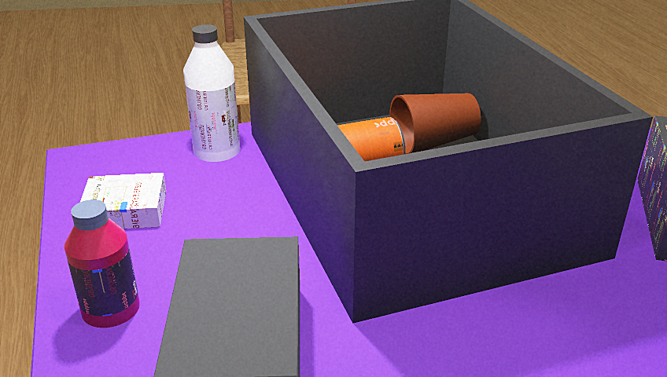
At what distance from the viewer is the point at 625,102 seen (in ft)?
2.310

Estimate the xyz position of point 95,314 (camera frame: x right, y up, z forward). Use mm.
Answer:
(-223, -118, 673)

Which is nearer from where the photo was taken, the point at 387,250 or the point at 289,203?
the point at 387,250

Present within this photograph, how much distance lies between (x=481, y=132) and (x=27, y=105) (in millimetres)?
2413

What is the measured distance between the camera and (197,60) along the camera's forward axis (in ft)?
2.878

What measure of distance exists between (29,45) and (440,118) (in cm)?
304.9

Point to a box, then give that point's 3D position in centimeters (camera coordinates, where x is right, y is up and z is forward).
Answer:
(130,198), at (-23.1, -1.1, 81.9)

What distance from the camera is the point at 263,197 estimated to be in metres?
0.870

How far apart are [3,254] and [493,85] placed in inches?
65.99

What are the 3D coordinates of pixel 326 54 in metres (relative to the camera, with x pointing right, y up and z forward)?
(-0.010, 0.180, 0.964)

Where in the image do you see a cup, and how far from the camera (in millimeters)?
(435, 118), 909 millimeters

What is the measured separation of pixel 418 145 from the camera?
0.913 meters

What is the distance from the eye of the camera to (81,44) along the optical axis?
3451 millimetres

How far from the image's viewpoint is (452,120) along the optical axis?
91.9 cm

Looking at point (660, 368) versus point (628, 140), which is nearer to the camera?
point (660, 368)

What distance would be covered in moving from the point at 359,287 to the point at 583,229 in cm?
24.2

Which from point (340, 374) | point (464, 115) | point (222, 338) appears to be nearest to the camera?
point (222, 338)

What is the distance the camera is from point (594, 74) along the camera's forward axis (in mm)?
3155

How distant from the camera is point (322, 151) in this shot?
68.0cm
